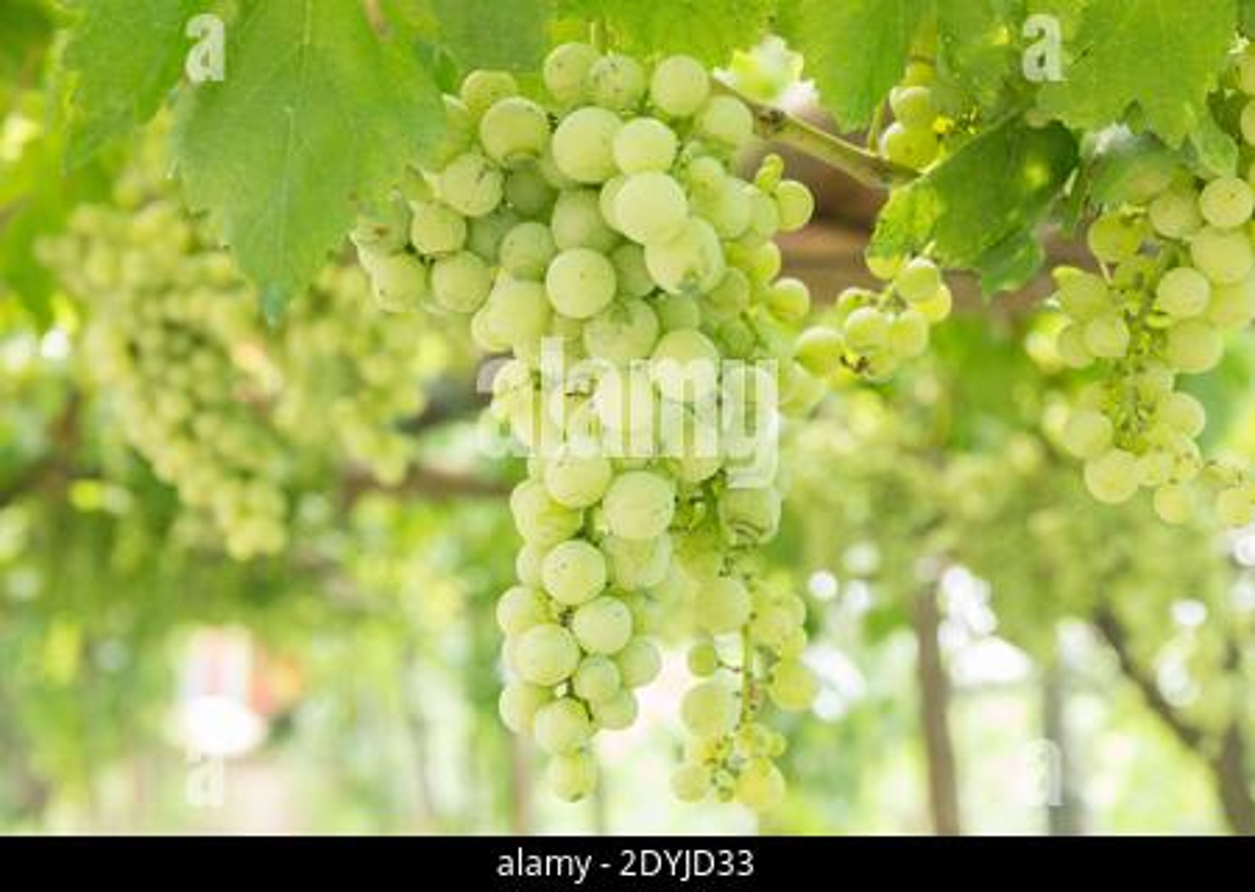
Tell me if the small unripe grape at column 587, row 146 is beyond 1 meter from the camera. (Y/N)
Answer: N.
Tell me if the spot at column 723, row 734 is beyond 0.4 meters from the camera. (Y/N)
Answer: Y.
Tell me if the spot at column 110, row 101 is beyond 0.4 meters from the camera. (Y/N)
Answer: Y.
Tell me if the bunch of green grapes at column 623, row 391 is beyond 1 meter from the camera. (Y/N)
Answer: N.
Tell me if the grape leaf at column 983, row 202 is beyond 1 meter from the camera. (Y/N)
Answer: N.
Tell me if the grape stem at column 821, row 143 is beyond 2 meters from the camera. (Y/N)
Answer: N.
